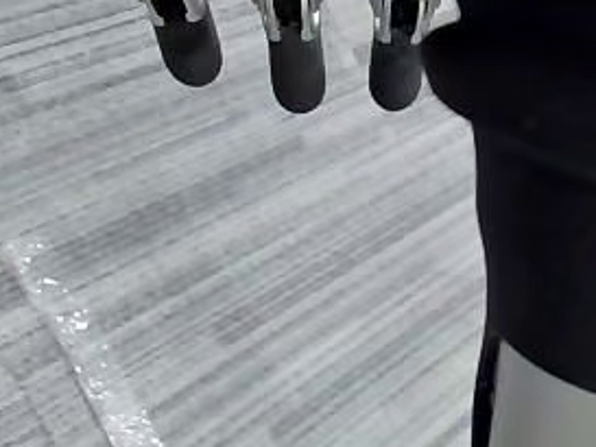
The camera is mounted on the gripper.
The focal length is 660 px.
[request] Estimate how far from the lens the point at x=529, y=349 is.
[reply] 69 millimeters
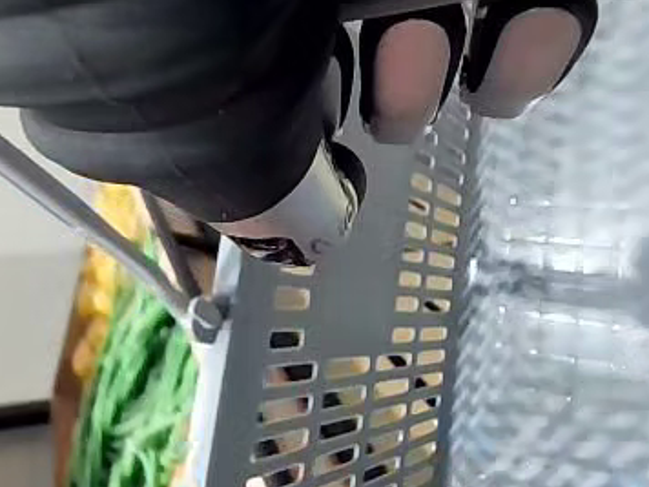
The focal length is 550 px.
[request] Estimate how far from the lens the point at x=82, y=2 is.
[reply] 49 millimeters
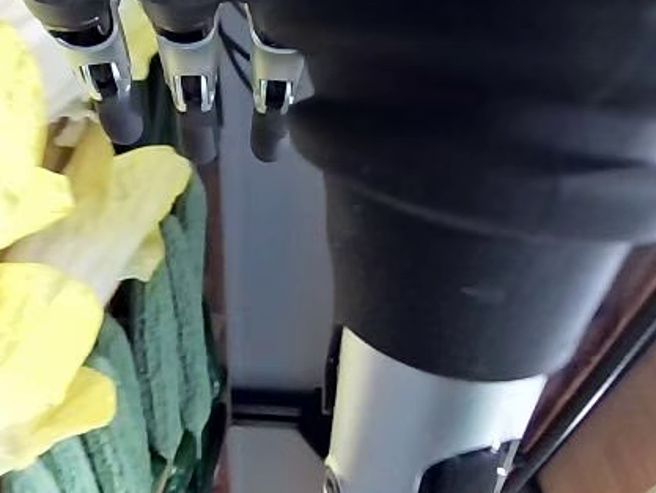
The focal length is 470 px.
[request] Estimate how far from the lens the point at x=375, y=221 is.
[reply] 72 millimeters
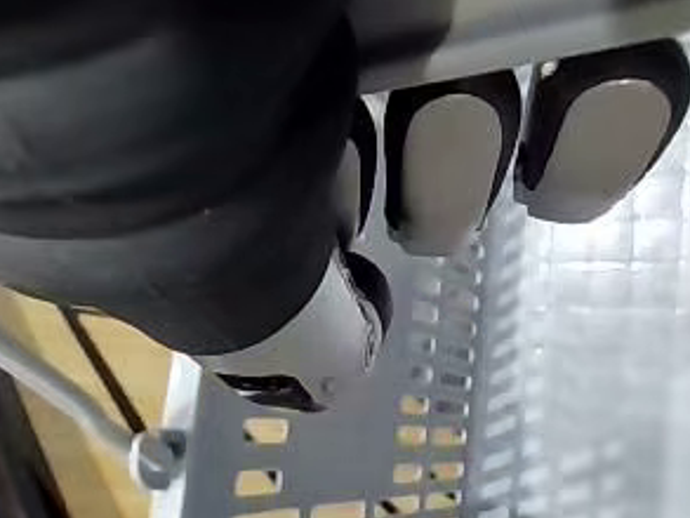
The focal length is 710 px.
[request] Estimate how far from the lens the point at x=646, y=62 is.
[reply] 90 millimeters
